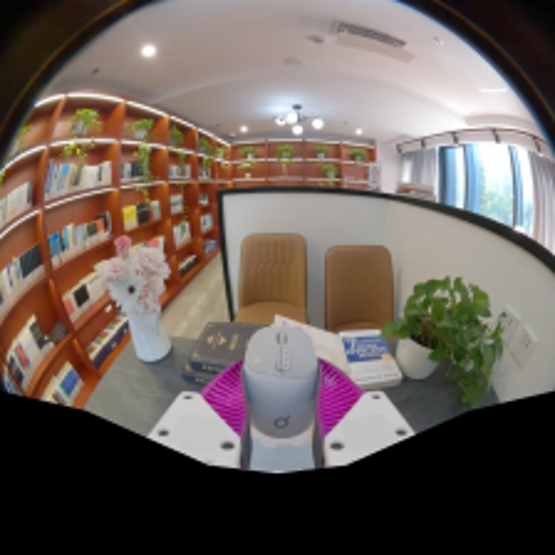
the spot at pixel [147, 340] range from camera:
52 centimeters
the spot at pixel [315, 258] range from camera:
148 centimeters
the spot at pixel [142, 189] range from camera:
179 centimeters
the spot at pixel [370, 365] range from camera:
50 centimeters
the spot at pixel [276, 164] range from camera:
428 centimeters
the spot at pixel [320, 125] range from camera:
233 centimeters
